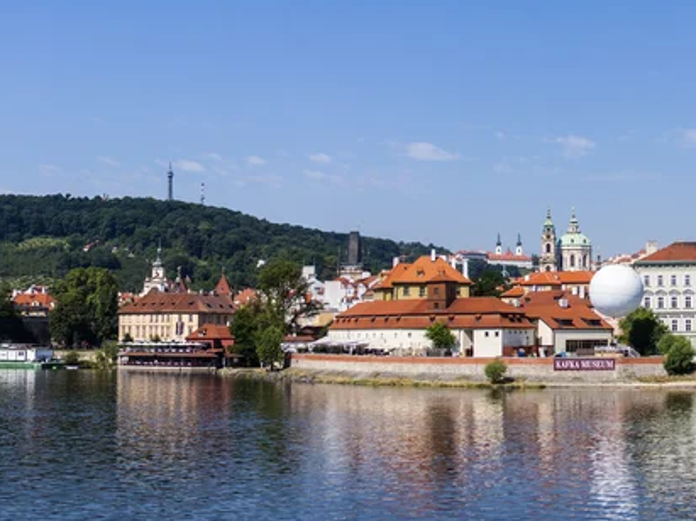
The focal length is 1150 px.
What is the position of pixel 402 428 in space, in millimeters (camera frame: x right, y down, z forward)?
(2719, 8452, 57468)

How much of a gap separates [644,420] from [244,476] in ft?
86.1

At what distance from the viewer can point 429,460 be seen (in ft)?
150

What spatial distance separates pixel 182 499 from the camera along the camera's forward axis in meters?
37.9

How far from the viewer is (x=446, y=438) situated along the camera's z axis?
174 ft

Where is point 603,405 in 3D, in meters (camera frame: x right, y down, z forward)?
(15.67, 8.88, 69.73)

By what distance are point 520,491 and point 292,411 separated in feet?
103

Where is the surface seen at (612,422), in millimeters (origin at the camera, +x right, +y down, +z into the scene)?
(13828, 8472, 59548)

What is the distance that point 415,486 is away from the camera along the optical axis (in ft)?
131

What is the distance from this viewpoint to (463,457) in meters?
46.8

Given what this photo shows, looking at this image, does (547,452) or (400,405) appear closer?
(547,452)

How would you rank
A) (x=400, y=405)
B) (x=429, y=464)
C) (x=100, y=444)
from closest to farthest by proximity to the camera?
(x=429, y=464) → (x=100, y=444) → (x=400, y=405)

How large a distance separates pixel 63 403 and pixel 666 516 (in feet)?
170

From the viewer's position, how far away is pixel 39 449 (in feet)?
168

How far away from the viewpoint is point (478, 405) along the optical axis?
70.7m

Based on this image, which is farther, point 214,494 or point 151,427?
point 151,427

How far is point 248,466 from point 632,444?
17346 millimetres

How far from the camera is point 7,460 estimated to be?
47.3 metres

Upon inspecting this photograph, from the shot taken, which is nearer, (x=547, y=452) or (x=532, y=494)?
(x=532, y=494)

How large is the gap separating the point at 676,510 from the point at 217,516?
1422 centimetres

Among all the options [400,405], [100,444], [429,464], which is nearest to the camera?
[429,464]

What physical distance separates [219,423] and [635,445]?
2295 centimetres

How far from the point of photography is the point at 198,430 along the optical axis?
58.4 metres
